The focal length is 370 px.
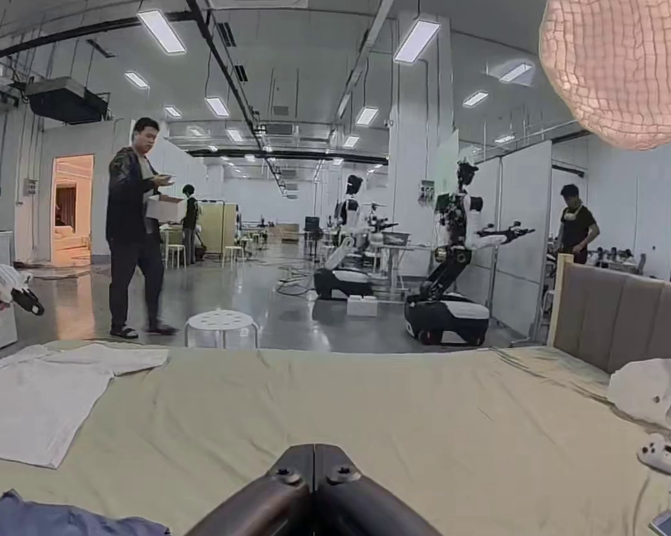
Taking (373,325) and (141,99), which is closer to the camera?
(373,325)

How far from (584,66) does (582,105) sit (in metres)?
0.184

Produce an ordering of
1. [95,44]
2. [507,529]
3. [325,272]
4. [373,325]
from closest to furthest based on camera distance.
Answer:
1. [507,529]
2. [373,325]
3. [325,272]
4. [95,44]

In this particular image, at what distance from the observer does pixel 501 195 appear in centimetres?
358.4

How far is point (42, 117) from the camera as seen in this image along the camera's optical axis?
5668mm

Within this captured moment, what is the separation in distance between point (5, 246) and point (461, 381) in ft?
9.483

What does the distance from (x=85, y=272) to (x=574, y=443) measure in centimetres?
674.3

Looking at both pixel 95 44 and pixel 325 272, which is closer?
pixel 325 272

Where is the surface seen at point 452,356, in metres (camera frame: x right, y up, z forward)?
(0.418, -0.307, 1.230)

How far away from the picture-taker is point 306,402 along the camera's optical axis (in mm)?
841

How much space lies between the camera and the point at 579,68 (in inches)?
48.76

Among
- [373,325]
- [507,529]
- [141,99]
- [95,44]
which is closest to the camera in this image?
[507,529]

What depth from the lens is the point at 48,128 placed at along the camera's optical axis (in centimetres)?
579.4

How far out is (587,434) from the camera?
0.676 meters

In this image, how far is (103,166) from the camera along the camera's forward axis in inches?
242.28

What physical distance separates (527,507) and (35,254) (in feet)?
27.692

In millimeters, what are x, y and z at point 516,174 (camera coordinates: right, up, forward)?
(1791, 943, 3297)

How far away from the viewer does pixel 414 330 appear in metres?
2.970

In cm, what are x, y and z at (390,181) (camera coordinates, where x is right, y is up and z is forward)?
(98.3, 152.9, 633.7)

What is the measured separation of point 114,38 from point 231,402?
7527mm

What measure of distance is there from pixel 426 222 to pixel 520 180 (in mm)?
3011

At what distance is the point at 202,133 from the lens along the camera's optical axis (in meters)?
7.596

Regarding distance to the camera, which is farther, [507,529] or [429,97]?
[429,97]
